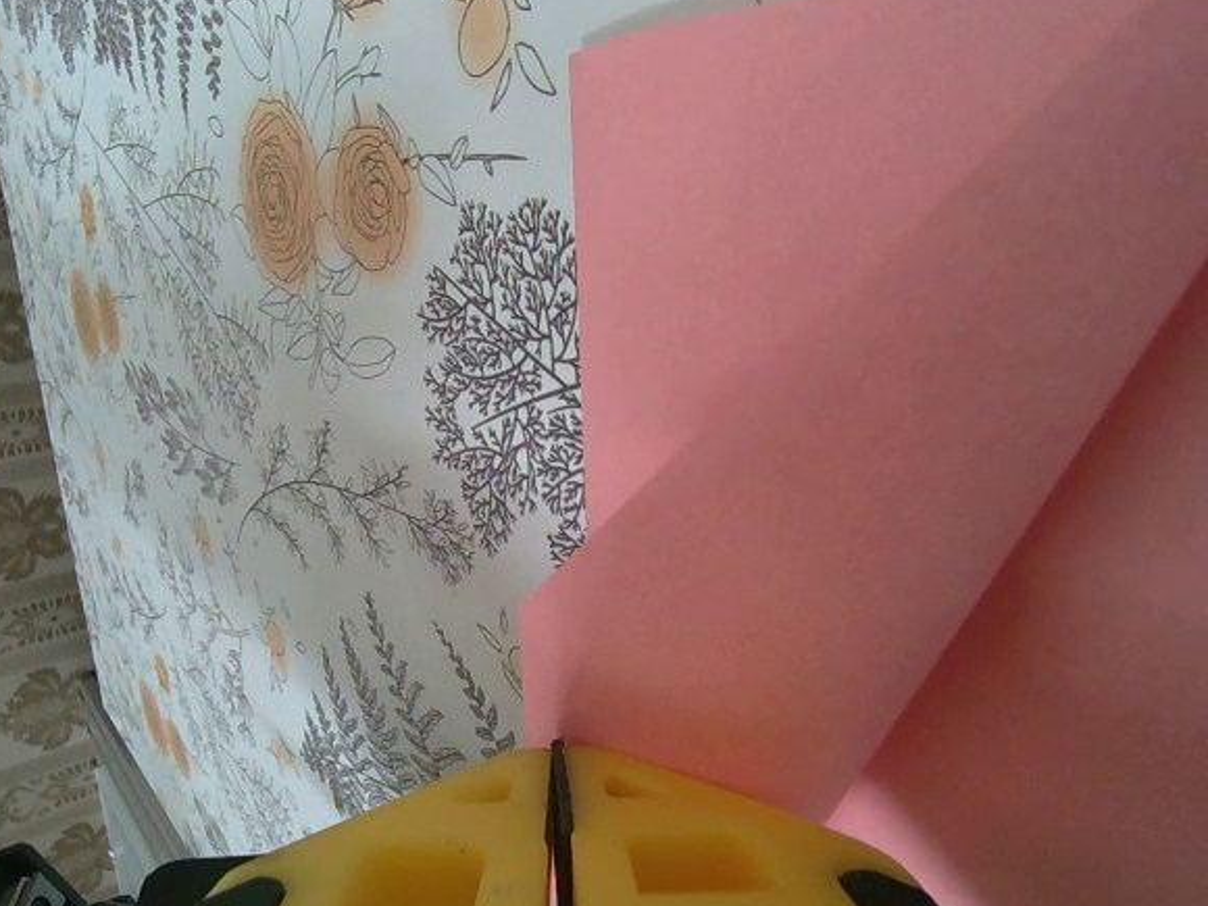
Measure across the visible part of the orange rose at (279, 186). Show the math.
Real size ≈ 4.0 cm
Opposite edges: (271, 100), (289, 288)
Apparent size = √((289 − 271)² + (288 − 100)²) = 189 px
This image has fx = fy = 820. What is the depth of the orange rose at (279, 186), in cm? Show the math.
Distance = focal length × real size / apparent size = 820 × 4.0 / 189 = 17.4 cm
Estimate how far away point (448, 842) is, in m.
0.07
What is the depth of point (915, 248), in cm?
7.1
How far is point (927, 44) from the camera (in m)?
0.07
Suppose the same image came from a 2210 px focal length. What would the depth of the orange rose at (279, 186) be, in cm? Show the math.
Distance = focal length × real size / apparent size = 2210 × 4.0 / 189 = 46.8 cm
